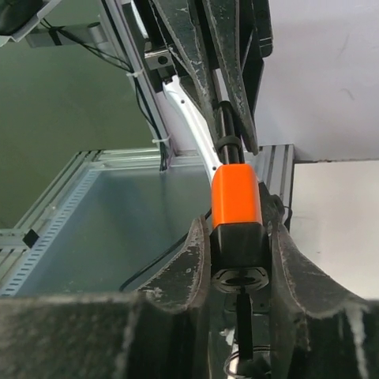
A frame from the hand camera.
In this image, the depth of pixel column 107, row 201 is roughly 78.3 cm.
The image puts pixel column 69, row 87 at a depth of 121.8 cm.
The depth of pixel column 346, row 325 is 3.0 cm.
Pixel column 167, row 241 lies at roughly 63.7 cm from the camera.
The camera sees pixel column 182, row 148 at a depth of 83.5 cm.
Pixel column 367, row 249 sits 49.6 cm from the camera.
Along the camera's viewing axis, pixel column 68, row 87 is 121.7 cm out.
